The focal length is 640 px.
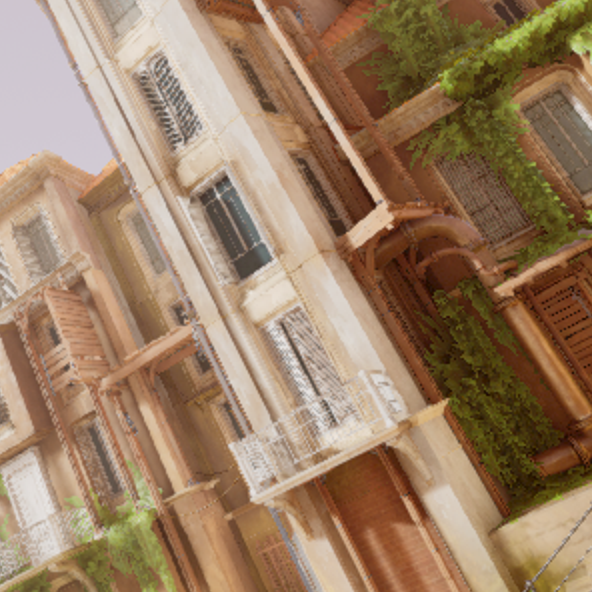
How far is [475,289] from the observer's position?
14.7 meters

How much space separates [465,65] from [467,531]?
33.8 ft

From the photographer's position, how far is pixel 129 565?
18485mm

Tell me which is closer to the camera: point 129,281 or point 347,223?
point 347,223

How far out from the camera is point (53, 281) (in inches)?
819

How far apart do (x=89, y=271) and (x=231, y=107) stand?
8.44 metres

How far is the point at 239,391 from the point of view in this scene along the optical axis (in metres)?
14.3

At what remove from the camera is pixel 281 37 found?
49.4ft

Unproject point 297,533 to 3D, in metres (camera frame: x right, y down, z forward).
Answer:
(-0.05, 4.93, 13.36)

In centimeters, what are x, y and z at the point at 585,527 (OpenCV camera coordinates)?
(496, 404, 1177)

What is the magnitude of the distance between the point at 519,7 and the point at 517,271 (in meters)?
9.19

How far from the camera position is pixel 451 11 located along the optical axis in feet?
62.5

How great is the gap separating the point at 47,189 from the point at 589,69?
16418 millimetres

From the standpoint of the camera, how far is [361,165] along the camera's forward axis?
1407 cm

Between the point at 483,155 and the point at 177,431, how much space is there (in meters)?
12.1

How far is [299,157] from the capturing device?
16.5m

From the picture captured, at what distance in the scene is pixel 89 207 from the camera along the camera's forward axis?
899 inches

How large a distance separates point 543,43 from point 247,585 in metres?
16.3

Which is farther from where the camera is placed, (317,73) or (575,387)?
(317,73)

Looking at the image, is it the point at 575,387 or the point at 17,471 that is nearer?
the point at 575,387

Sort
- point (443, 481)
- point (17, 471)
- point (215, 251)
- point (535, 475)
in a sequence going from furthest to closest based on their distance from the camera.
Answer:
point (17, 471), point (215, 251), point (535, 475), point (443, 481)

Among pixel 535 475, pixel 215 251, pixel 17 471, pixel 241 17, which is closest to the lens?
pixel 535 475

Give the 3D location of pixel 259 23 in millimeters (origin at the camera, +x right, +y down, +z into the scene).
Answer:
(-1135, -7694, 18088)
